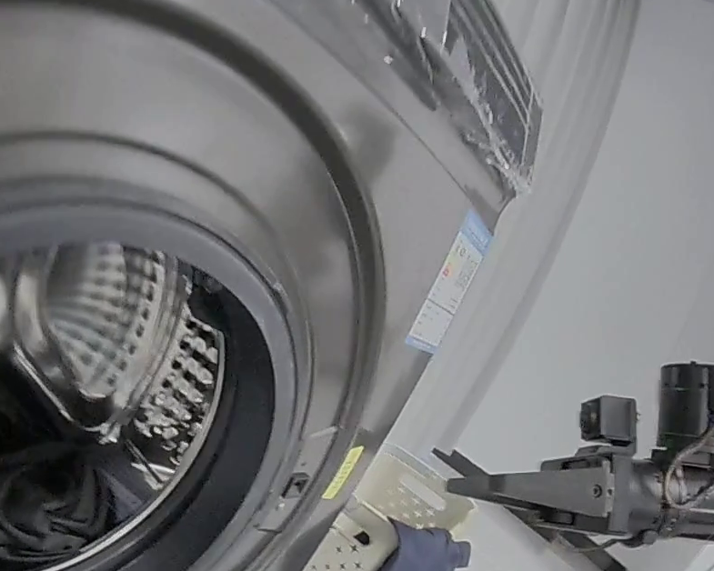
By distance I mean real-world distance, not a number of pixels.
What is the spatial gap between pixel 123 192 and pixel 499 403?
2.528 m

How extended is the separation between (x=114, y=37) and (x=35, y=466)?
38.3 centimetres

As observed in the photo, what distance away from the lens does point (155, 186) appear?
0.187 m

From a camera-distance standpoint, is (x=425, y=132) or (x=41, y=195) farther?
(x=425, y=132)

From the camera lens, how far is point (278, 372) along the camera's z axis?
11.10 inches

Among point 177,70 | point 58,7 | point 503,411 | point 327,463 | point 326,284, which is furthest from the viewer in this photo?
point 503,411

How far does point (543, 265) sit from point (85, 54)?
8.274 ft

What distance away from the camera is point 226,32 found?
181 millimetres

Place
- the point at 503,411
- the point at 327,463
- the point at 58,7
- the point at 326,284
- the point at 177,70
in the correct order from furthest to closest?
1. the point at 503,411
2. the point at 327,463
3. the point at 326,284
4. the point at 177,70
5. the point at 58,7

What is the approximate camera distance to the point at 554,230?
93.70 inches

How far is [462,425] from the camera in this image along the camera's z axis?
8.294 ft

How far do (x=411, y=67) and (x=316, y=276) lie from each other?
0.126 metres

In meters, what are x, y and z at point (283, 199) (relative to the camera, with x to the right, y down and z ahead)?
(-0.035, -0.043, 0.245)

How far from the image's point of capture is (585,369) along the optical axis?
2333 millimetres

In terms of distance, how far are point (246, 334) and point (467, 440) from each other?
8.090 feet

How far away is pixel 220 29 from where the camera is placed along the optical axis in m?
0.179

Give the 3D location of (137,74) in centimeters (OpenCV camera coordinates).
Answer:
(-7.4, -8.4, 16.6)

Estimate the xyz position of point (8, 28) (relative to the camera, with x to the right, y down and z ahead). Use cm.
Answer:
(-9.8, -9.2, 12.3)

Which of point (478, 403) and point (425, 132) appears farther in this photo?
point (478, 403)

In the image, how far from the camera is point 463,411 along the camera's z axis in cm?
251.2

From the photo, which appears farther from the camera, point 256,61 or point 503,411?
point 503,411

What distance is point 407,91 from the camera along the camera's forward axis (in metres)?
0.270

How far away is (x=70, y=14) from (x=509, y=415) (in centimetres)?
258.0
